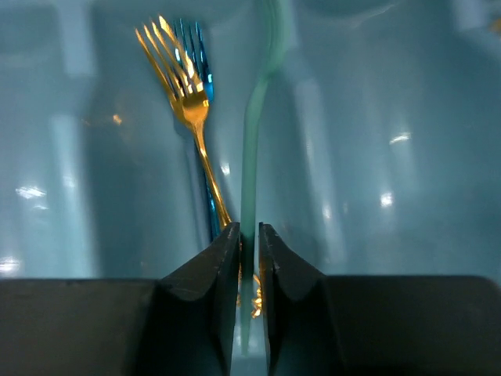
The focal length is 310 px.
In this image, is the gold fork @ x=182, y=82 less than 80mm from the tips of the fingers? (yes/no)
No.
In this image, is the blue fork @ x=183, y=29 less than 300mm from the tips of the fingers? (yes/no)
Yes.
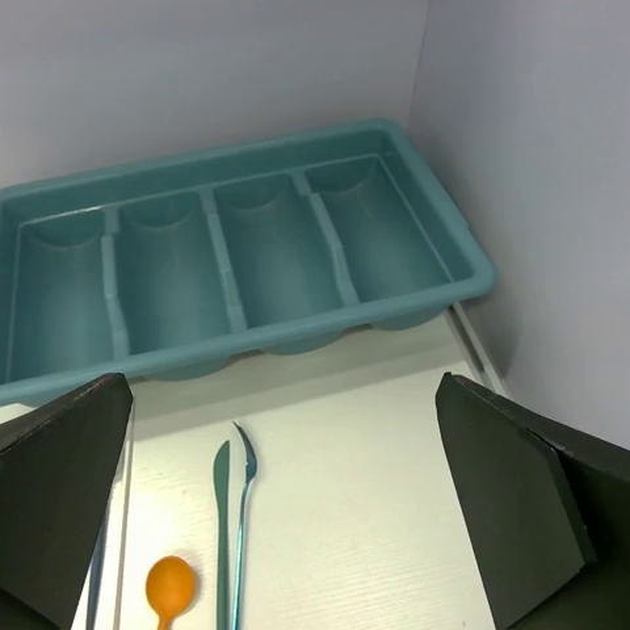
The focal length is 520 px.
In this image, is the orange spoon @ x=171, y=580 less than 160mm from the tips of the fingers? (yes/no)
No.
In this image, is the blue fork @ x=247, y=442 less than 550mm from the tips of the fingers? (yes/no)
Yes.
